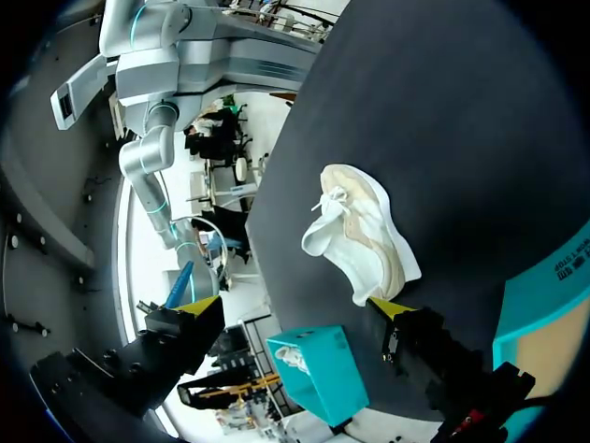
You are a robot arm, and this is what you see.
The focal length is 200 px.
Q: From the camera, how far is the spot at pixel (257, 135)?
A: 3021 mm
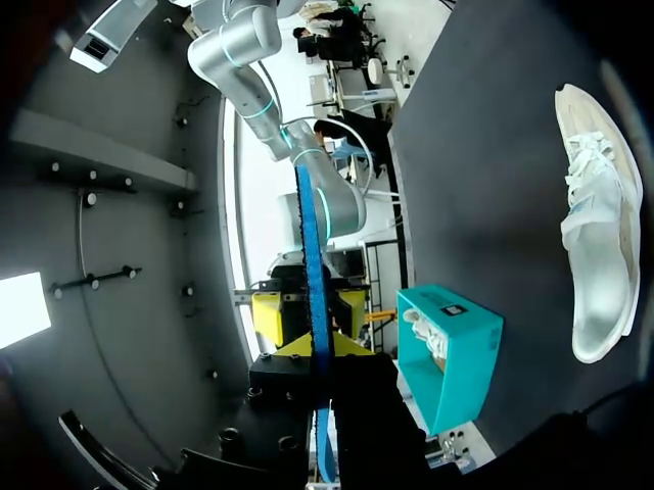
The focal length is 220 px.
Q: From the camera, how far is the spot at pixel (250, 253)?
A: 3228 mm
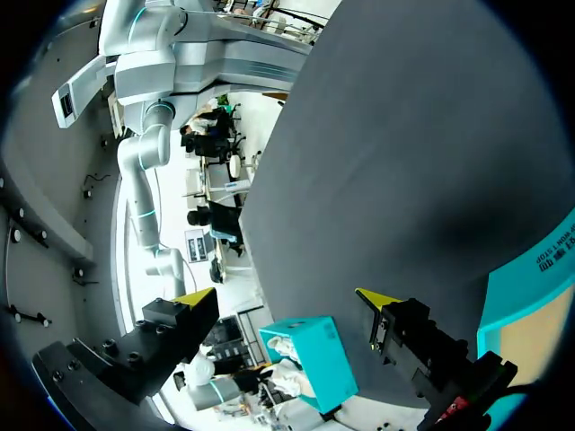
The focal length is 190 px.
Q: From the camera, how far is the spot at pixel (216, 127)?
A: 3344 mm
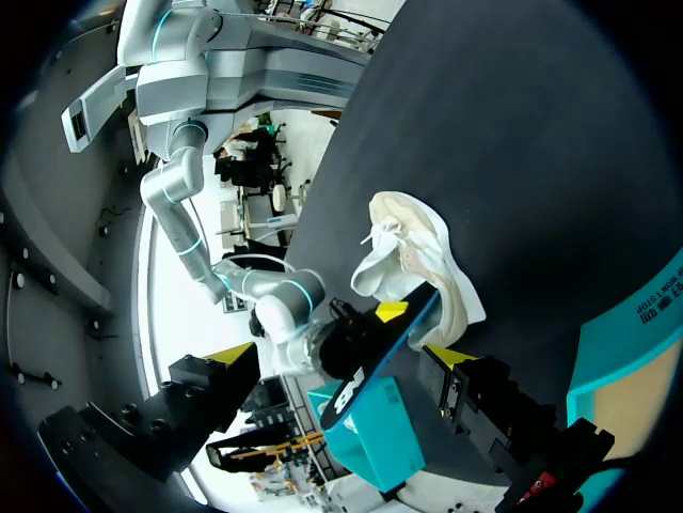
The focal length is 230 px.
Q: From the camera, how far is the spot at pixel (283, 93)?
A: 648 mm
